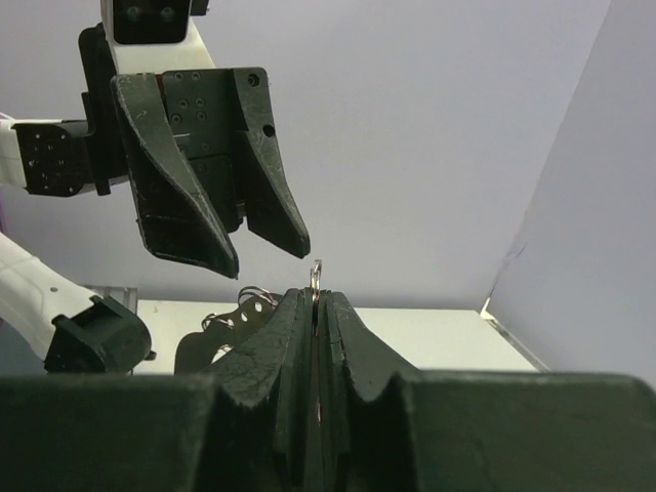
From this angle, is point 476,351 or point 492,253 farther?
point 492,253

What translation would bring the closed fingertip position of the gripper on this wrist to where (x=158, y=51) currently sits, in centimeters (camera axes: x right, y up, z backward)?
(-9.4, 13.0, -10.5)

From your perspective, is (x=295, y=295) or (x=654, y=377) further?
(x=654, y=377)

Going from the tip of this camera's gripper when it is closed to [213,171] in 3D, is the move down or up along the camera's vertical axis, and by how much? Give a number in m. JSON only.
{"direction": "up", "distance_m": 0.063}

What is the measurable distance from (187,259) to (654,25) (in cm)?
85.0

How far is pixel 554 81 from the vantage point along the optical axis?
2.669ft

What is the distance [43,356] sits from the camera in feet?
1.38

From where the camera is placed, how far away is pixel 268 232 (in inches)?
10.11

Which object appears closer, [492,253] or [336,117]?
[336,117]

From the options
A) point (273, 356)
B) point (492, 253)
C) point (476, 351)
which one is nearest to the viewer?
point (273, 356)

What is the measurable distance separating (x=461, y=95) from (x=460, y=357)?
0.46m

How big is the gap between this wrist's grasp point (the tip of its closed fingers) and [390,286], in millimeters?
775

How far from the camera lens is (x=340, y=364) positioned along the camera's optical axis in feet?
0.28

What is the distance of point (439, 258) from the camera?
0.92 m

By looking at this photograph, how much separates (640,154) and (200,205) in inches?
30.62

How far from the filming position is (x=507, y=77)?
2.560ft

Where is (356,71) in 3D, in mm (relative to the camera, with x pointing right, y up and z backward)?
(44, 271, -689)

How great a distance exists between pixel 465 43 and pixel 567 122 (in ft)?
0.94

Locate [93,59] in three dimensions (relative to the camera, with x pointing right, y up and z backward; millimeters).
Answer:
(-168, 134, -315)

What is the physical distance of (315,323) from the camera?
0.432 feet

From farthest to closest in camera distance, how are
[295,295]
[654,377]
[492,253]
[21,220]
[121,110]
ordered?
[492,253]
[654,377]
[21,220]
[121,110]
[295,295]

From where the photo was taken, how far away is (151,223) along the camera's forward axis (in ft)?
0.82

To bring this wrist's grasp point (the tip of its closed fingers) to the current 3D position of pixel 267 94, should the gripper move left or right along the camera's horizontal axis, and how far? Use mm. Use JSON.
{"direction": "left", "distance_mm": 32}

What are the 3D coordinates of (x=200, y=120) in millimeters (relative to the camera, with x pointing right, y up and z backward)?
(-75, 73, -259)

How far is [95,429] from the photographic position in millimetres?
31

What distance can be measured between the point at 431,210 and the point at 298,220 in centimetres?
66.6

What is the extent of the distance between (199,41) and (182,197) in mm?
112
